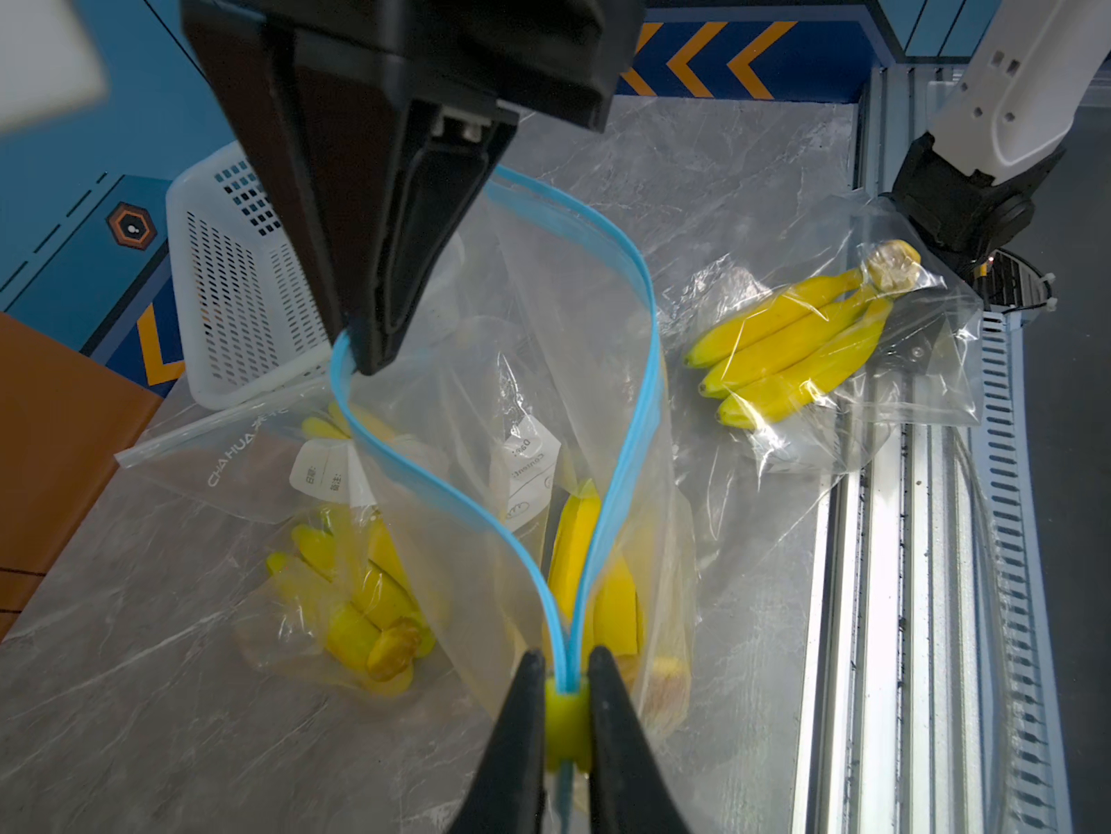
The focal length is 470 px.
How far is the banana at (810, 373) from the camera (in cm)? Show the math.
Real size ~ 15.3 cm
Endpoints: (730, 426), (884, 325)
Size in pixels = sqrt((884 - 730)**2 + (426 - 325)**2) = 184 px
Depth = focal length * real size / size in pixels = 470 * 15.3 / 184 = 39.1 cm
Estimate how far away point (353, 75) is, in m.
0.08
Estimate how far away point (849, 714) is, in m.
0.33
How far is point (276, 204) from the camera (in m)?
0.11
